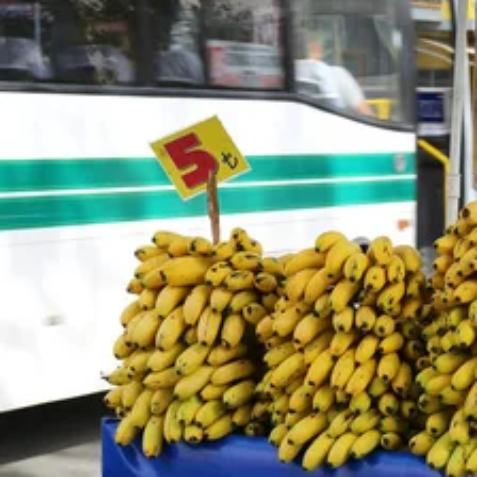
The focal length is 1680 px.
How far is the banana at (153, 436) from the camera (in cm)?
404.9
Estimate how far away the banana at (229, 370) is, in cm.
412.5
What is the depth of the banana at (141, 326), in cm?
425.4
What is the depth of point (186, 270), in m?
4.32
